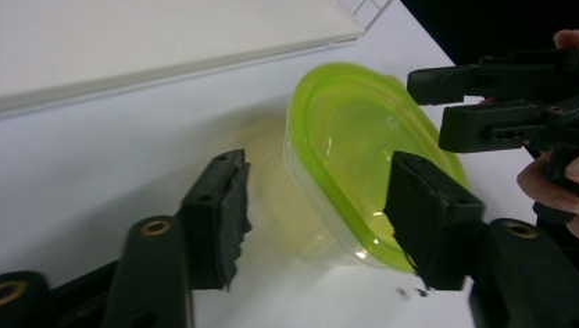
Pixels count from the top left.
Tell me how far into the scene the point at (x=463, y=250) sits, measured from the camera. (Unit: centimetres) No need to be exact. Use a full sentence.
As far as I can tell, the point at (x=463, y=250) is 7 cm from the camera.
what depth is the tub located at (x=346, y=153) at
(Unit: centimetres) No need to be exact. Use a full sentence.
In camera coordinates, the tub located at (x=346, y=153) has a depth of 13 cm.
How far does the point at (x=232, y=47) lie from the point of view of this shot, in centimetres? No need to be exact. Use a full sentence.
The distance from the camera to the point at (x=232, y=47) is 19 cm.
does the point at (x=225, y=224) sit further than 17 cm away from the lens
no
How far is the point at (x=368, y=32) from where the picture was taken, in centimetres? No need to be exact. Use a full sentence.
The camera is separated from the point at (x=368, y=32) by 34 cm.
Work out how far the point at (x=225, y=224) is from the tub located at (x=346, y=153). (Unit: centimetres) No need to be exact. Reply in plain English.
Straight-line distance, the point at (x=225, y=224) to the tub located at (x=346, y=153): 7 cm.
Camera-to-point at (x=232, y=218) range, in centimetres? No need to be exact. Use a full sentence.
Looking through the camera, the point at (x=232, y=218) is about 8 cm away.
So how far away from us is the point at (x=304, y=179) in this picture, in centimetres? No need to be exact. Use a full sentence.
The photo places the point at (x=304, y=179) at a depth of 11 cm.
